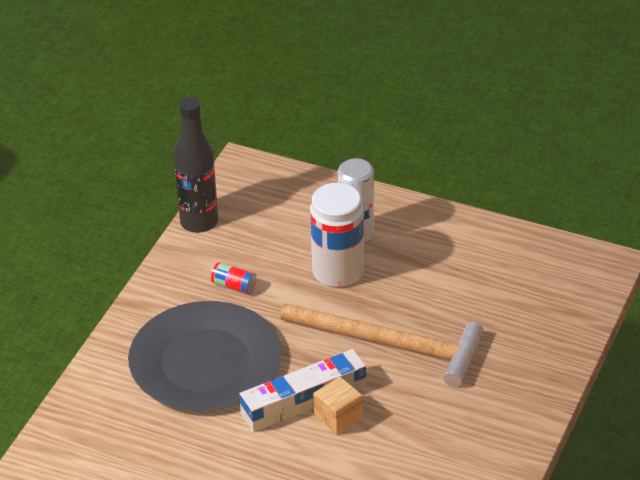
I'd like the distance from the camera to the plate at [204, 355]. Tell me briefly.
Somewhere near 314 centimetres.

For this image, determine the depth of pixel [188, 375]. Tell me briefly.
It's roughly 311 centimetres from the lens.

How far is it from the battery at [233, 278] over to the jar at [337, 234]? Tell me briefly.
Looks like 18 centimetres.

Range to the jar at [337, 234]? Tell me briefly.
Approximately 317 centimetres.

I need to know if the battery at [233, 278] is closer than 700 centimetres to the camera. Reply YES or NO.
YES

